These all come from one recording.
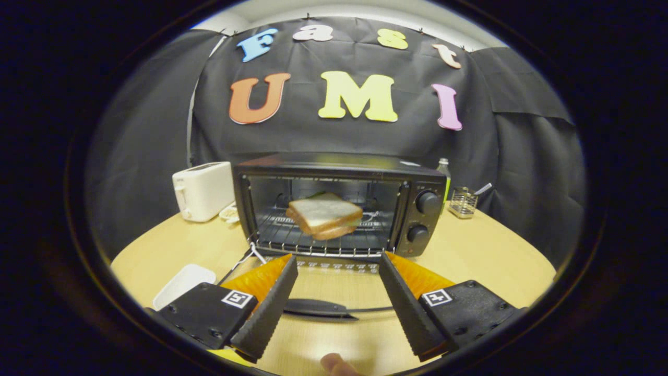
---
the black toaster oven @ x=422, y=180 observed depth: 8.3 in
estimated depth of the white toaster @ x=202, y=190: 13.7 in
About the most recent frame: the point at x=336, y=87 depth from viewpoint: 24.0 in
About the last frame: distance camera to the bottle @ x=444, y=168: 17.0 in
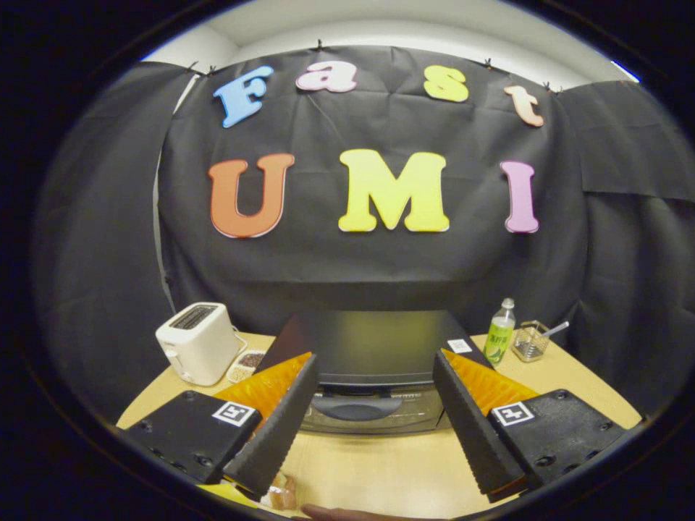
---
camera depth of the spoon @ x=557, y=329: 15.6 in
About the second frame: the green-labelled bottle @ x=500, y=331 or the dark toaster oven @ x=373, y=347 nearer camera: The dark toaster oven
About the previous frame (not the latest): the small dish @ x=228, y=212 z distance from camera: 16.2 in
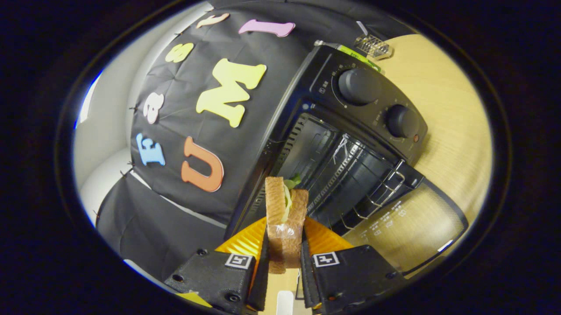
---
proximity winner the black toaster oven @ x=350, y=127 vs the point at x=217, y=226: The black toaster oven @ x=350, y=127
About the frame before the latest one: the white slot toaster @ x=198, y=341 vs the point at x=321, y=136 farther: The point at x=321, y=136
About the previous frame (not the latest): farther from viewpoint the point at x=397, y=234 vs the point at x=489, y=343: The point at x=397, y=234
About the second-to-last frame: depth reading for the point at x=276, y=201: 26.5 in
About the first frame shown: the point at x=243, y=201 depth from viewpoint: 9.0 in
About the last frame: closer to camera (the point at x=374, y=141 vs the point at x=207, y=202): The point at x=374, y=141
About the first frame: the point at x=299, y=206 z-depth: 11.4 in
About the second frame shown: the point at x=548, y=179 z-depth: 23.7 in
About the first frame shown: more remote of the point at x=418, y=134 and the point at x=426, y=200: The point at x=418, y=134
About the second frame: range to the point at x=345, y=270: 27.4 in
